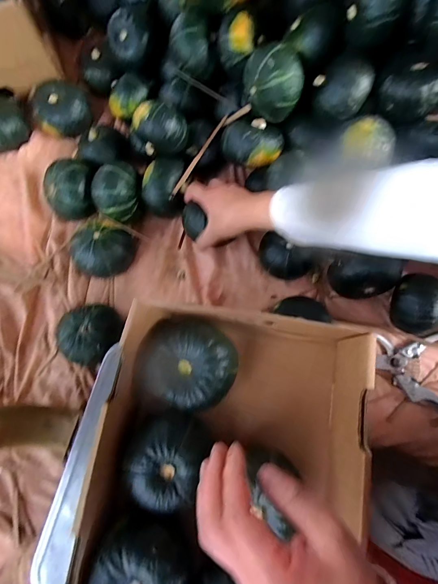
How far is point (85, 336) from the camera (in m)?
0.447
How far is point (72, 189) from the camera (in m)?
0.485
